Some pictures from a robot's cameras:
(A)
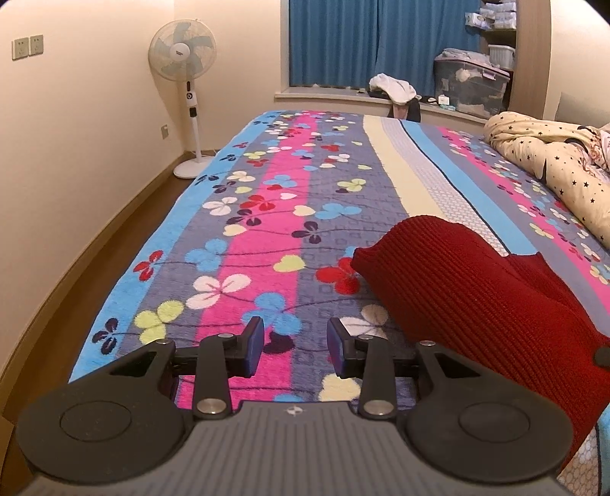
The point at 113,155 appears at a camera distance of 123.7 cm.
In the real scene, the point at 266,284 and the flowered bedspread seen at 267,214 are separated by 18.8 cm, point to point.
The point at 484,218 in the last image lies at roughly 54.4 cm from the camera.
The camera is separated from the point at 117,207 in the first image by 133.6 cm.
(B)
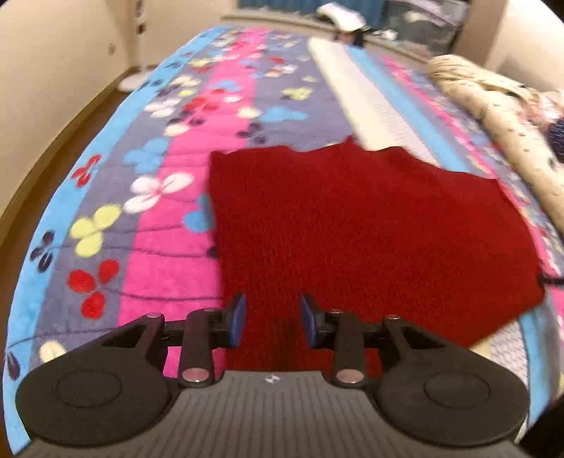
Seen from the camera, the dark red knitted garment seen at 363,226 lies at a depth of 26.6 cm.
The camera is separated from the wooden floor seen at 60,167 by 95.5 cm.
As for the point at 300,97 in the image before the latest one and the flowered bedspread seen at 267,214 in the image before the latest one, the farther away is the point at 300,97 in the image before the latest one.
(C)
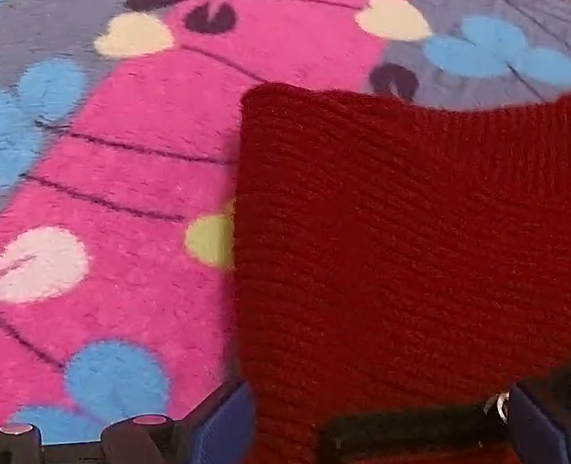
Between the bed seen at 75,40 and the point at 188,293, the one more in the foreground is the point at 188,293.
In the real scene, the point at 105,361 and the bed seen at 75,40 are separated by 17.0 cm, point to point.
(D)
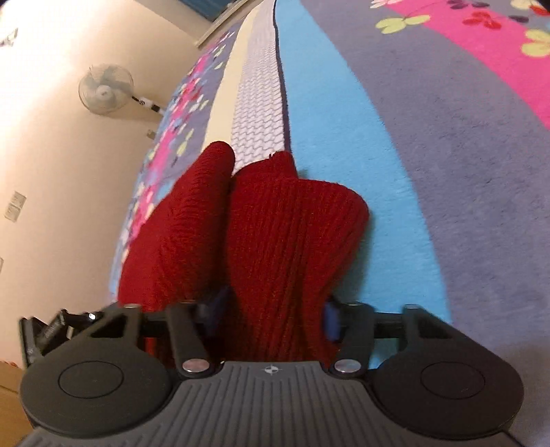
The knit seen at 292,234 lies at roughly 14.4 cm from the camera.
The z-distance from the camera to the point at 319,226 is 14.3 cm.
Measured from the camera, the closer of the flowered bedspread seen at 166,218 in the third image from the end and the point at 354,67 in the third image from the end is the flowered bedspread seen at 166,218 in the third image from the end.
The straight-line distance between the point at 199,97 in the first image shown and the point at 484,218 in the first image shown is 197.5 cm.
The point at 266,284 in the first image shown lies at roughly 37.1 cm from the camera.
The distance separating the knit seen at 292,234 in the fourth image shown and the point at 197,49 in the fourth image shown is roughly 204.9 cm.
